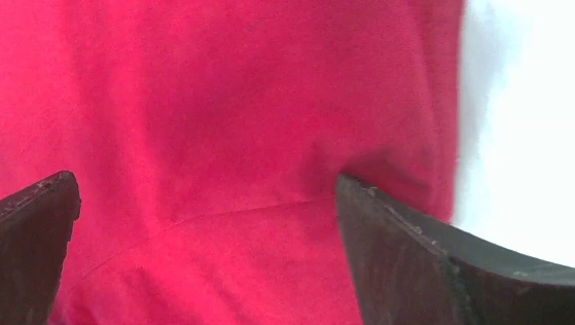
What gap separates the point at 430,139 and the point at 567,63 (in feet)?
0.130

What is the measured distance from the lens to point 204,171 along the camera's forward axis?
168 millimetres

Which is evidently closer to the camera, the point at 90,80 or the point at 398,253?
the point at 398,253

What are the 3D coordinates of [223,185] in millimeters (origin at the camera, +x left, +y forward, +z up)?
(25, 167, -9)

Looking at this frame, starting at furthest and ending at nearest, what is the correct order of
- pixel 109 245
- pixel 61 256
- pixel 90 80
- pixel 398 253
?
pixel 109 245 → pixel 90 80 → pixel 61 256 → pixel 398 253

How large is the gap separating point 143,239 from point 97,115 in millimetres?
59

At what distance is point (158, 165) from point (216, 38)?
0.058 m

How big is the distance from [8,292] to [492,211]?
5.53 inches

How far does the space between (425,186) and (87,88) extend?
0.130 m

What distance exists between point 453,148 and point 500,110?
0.017 metres

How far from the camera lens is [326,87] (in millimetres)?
143

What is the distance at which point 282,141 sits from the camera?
154 mm

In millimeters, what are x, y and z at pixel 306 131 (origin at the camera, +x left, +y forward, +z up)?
(-6, 150, 11)

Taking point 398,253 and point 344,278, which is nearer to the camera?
point 398,253

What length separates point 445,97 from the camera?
0.445ft

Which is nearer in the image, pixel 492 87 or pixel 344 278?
pixel 492 87

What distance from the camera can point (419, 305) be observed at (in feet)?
0.310

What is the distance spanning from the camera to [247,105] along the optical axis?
153 millimetres

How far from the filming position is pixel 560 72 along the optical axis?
0.129 metres

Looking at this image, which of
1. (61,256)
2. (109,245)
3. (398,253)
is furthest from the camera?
(109,245)

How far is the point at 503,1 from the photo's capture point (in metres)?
0.125

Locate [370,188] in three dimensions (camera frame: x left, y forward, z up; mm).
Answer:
(-23, 131, -7)

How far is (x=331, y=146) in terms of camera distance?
149 millimetres
